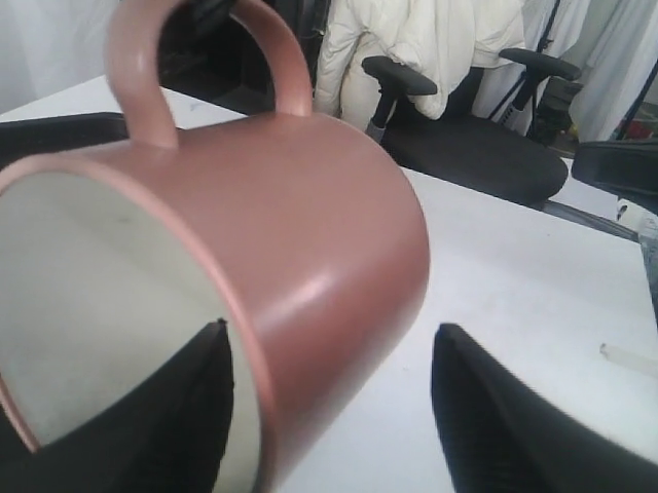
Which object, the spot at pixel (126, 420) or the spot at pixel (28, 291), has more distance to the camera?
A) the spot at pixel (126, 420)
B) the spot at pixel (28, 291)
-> B
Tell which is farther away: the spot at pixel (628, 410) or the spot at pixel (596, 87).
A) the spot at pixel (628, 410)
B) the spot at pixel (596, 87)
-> B
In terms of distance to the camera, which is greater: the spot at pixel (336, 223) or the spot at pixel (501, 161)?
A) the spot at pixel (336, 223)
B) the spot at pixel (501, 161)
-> B
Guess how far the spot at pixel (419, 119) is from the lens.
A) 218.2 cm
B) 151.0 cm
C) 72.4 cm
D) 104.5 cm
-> B
